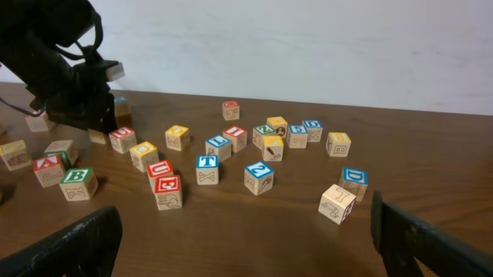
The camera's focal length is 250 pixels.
<question>A gripper heading camera-left to come level with the block @ <337, 198> halts here. Which error is this, overshot or stopped short?</question>
<answer>Overshot.</answer>
<question>Suppose the block @ <337, 198> and the red-faced cube @ <235, 134> swapped spots. In the image, which side of the block @ <337, 198> would the red-faced cube @ <235, 134> then be on: left or right?</question>
<answer>Right.</answer>
<question>After turning the picture upside down, would the block @ <337, 198> end up nearer the bottom edge than the red-faced cube @ <235, 134>?</question>
<answer>No.</answer>
